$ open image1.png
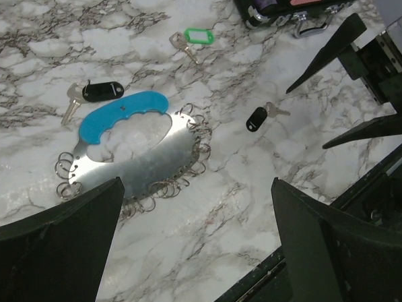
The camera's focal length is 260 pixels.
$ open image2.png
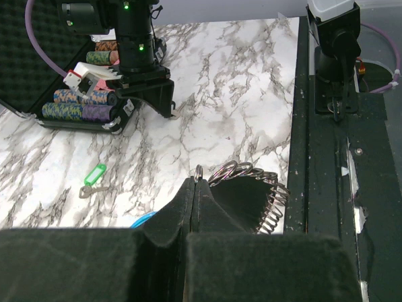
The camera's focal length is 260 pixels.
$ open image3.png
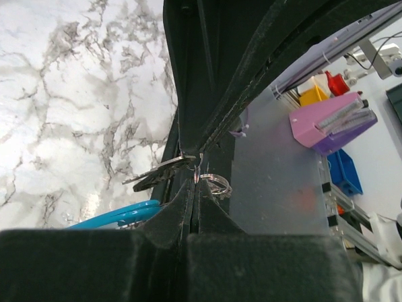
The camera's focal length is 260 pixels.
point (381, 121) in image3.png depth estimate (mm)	2439
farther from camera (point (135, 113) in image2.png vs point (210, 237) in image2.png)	point (135, 113) in image2.png
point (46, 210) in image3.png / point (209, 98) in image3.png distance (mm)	242
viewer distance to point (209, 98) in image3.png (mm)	129
